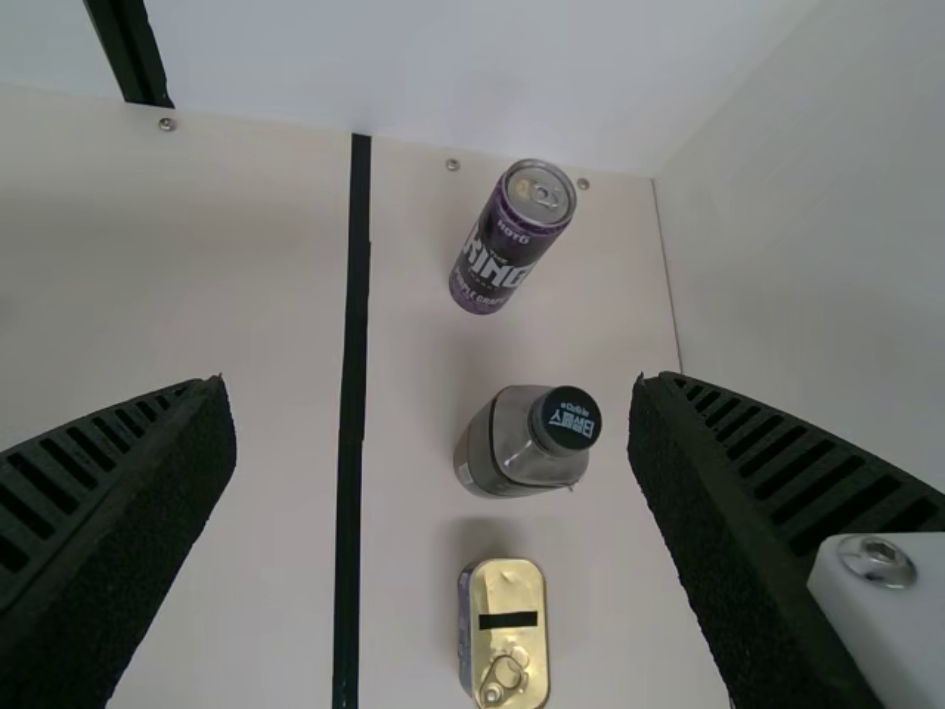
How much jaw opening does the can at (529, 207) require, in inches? Roughly 2.1 in.
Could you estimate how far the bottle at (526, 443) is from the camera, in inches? It's about 13.6 in away.
